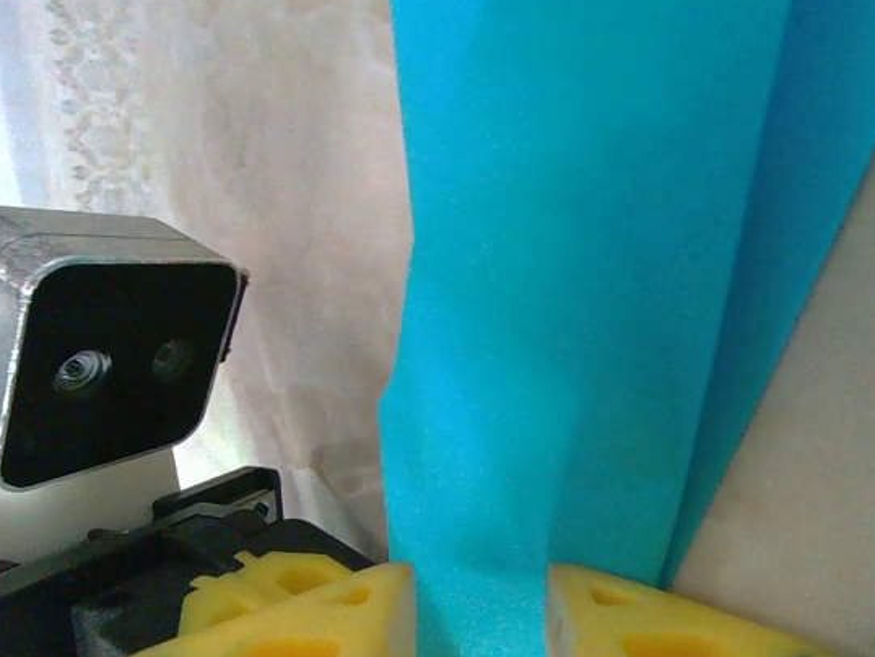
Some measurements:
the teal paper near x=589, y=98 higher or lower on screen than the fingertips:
higher
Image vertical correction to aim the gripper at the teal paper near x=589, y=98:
up
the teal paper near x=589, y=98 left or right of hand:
right
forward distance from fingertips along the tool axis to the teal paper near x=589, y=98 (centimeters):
1.5
